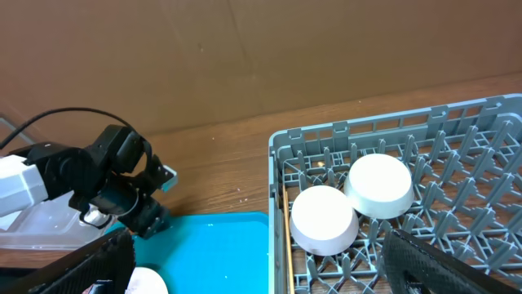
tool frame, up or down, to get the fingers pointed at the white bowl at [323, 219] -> To aim directly at the white bowl at [323, 219], the end effector must shift, in its own frame, down.
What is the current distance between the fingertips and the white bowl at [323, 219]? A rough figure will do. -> The gap from the gripper tips to the white bowl at [323, 219] is around 35 cm.
